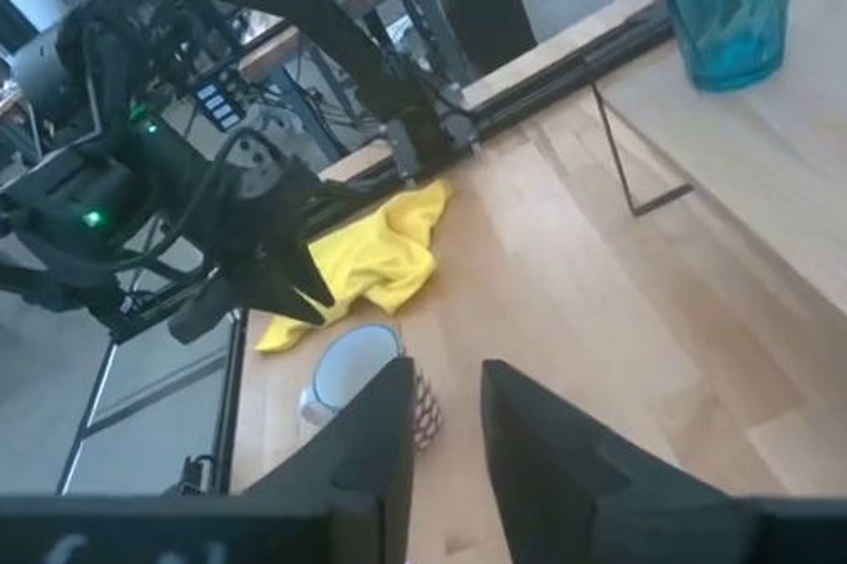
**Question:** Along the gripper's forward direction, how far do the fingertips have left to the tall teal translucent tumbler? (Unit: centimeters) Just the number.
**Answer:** 32.0

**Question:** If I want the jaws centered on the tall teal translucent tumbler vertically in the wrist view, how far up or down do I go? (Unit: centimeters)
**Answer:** up by 9.8

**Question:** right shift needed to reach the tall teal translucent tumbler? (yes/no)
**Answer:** yes

